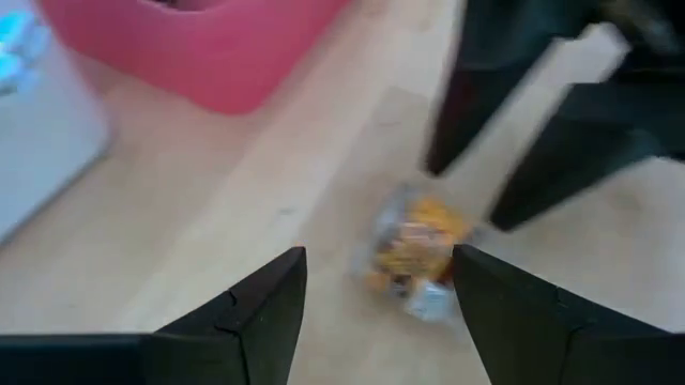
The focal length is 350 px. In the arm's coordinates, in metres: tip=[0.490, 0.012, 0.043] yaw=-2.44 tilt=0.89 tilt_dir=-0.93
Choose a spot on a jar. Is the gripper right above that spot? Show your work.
Jar: at (412, 251)
Spot straight below the gripper: (361, 292)
Gap right in the image ≈ 0.012 m
Gap up in the image ≈ 0.004 m
Image right, in the arm's axes = (cos(yaw), sin(yaw)) = (cos(-2.44), sin(-2.44)) = (-0.764, -0.645)
Image up, in the arm's axes = (-sin(yaw), cos(yaw)) = (0.645, -0.764)
Move = gap right * image right + gap up * image up = 0.012 * (-0.764, -0.645) + 0.004 * (0.645, -0.764) = (-0.007, -0.011) m
New position = tip + move = (0.490, 0.012) + (-0.007, -0.011) = (0.483, 0.001) m
Length of the move = sqrt((-0.007)^2 + (-0.011)^2) = 0.013 m
Lined up (within 0.02 m)? 0.013 < 0.02, so yes
